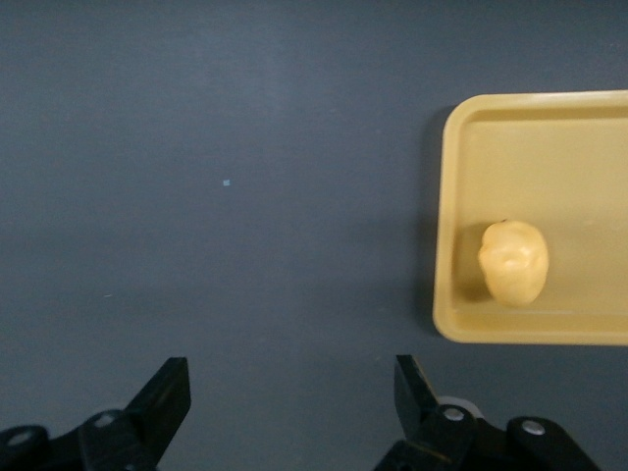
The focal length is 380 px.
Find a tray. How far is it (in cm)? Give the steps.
Location: (540, 159)
Endpoints: (530, 94), (530, 342)
Size in the image = 342 - 94 = 248 px
Physical size ≈ 26.7 cm
Depth = focal length * physical size / size in the image = 380 * 26.7 / 248 = 40.9 cm
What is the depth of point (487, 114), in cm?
37.8
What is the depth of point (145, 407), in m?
0.116
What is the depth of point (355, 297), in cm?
45.7
